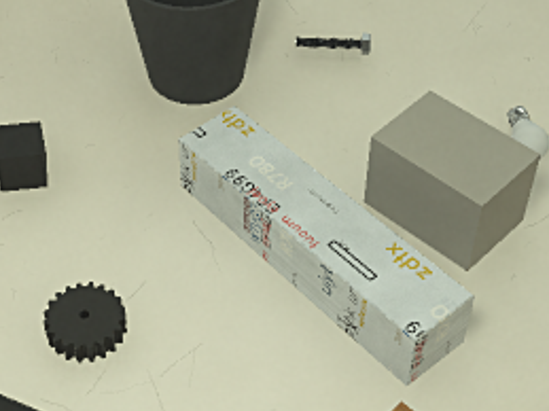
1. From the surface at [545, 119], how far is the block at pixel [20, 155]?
320 millimeters.
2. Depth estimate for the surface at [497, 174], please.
615 millimeters.
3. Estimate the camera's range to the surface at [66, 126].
710 millimeters.
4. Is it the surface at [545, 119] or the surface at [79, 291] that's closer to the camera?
The surface at [79, 291].
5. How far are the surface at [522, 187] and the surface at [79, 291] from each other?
244 millimeters.
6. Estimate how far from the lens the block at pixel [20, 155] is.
654 millimeters.
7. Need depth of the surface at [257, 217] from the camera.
622 millimeters.
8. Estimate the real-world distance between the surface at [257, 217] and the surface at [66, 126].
160 millimeters.
